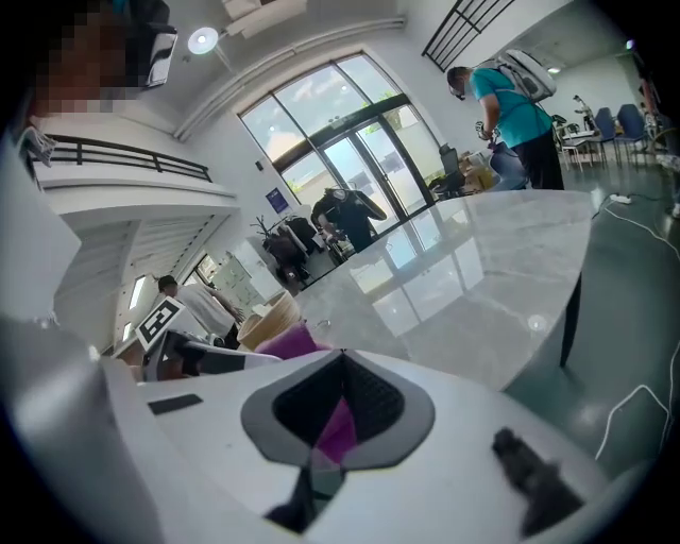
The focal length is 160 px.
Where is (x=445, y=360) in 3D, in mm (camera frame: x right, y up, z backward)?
(122, -105, -158)

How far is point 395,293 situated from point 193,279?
539.4cm

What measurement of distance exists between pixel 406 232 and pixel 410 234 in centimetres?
4.7

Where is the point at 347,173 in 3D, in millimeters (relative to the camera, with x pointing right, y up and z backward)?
(105, 2163, -3205)

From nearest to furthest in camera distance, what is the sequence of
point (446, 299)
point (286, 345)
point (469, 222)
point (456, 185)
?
point (286, 345)
point (446, 299)
point (469, 222)
point (456, 185)

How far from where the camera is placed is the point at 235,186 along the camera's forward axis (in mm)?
2843

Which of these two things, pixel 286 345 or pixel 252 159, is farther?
pixel 252 159

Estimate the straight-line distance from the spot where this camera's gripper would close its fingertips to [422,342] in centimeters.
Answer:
15.6

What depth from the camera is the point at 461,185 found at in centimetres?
239.9

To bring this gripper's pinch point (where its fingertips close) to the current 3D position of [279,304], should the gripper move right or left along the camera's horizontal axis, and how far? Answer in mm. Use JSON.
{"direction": "left", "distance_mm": 170}

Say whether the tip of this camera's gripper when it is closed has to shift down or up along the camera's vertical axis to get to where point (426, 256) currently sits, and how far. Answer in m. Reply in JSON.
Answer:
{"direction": "up", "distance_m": 0.092}

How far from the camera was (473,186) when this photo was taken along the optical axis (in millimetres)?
2448

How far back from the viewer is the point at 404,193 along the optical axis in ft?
10.938

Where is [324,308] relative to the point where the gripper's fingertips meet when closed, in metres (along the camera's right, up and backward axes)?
(-0.047, -0.054, -0.354)

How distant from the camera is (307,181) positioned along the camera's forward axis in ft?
10.476

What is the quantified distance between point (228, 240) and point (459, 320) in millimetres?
4114

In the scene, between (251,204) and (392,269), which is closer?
(392,269)

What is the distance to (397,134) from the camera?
2.932 metres

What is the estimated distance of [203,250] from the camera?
329.0cm

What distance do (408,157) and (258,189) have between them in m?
3.345

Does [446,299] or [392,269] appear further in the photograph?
[392,269]

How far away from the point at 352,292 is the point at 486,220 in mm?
414

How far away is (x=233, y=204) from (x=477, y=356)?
391.3 cm

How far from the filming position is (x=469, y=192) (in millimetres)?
2505

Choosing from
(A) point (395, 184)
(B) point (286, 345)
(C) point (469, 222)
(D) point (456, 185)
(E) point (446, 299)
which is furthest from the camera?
(A) point (395, 184)

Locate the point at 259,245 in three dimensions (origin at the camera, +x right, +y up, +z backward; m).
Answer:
(-1.710, 0.539, -3.060)

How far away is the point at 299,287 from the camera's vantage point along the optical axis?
319.3 cm
